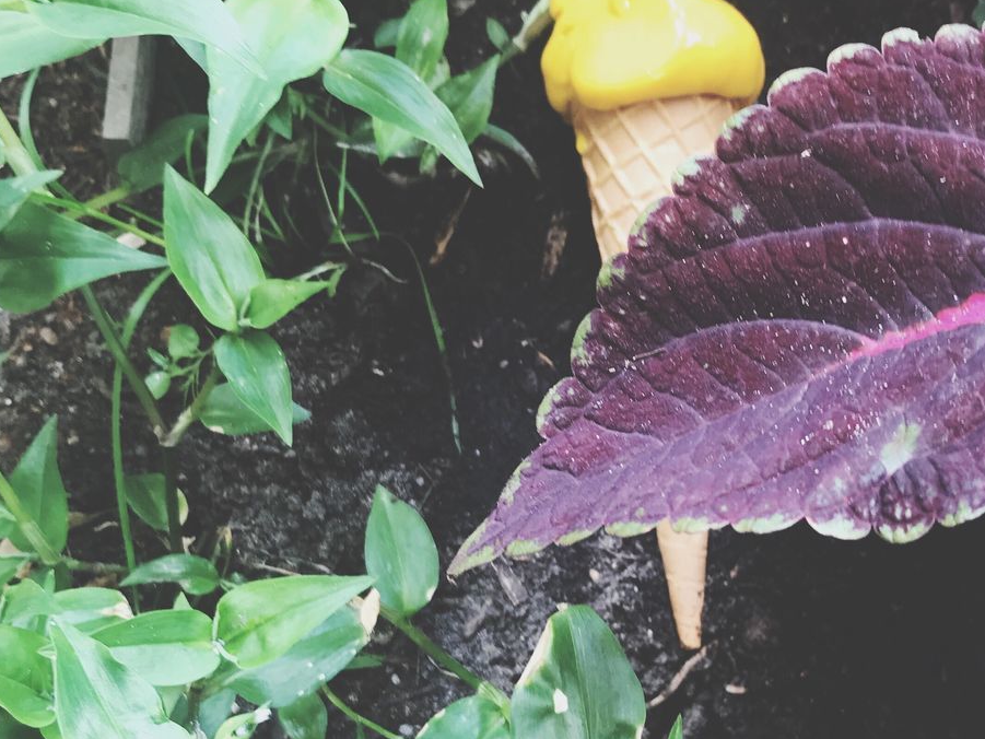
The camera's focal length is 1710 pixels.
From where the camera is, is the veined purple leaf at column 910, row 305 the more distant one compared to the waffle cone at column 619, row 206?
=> no
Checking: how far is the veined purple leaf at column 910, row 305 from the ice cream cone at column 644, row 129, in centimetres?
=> About 12 centimetres, straight-line.
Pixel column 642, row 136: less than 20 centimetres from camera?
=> no
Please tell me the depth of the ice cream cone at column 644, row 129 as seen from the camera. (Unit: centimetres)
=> Depth: 44 centimetres.
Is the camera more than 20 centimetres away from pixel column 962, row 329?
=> yes
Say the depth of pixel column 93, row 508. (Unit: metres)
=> 0.46 metres.
